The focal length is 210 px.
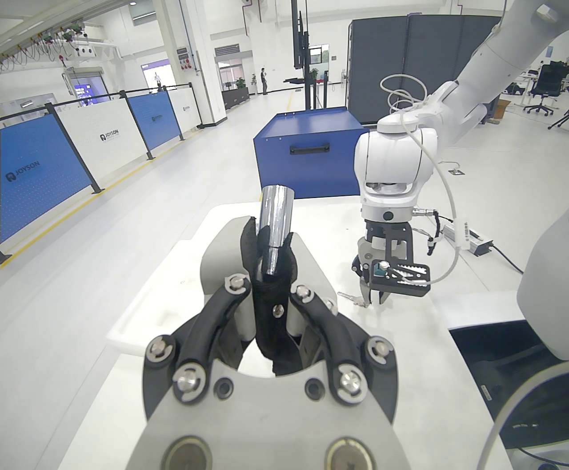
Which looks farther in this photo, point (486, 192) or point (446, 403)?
point (486, 192)

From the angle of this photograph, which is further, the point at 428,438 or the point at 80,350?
the point at 80,350

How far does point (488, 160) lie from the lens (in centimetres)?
232.5

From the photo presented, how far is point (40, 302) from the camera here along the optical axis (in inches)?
54.55

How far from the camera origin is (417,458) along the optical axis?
23.0 centimetres

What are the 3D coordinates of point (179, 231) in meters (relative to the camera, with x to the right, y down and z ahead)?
(-0.831, -0.066, 1.895)

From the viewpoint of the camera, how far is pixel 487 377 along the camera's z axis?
54.3 cm

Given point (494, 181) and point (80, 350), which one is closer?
point (80, 350)

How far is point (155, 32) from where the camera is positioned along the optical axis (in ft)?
16.924

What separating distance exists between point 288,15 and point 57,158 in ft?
22.829

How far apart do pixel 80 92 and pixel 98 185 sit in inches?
136.26

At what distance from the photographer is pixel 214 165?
331.1 centimetres

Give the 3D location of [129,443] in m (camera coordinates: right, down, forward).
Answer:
(-0.203, 0.290, 0.274)

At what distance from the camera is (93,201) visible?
110.60 inches

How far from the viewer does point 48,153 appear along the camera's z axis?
248.2 cm

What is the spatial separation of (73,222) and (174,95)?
12.866ft

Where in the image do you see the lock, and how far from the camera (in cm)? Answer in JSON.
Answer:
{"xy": [275, 222], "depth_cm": 12.8}

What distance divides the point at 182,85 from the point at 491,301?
22.406 feet
